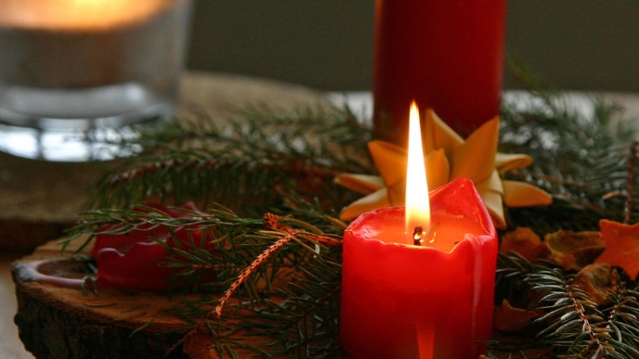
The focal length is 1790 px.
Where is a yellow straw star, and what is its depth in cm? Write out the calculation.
Location: (447, 170)
Endpoints: (335, 178), (532, 160)
Span in pixels = √((532 - 335)² + (178 - 160)²) = 198 px
Real span ≈ 6.7 cm
Depth = focal length × real span / span in pixels = 1790 × 6.7 / 198 = 60.6 cm
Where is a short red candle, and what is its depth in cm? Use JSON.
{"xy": [438, 26], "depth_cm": 64.9}
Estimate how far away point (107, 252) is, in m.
0.59
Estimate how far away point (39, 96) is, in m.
0.81
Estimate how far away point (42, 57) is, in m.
0.80
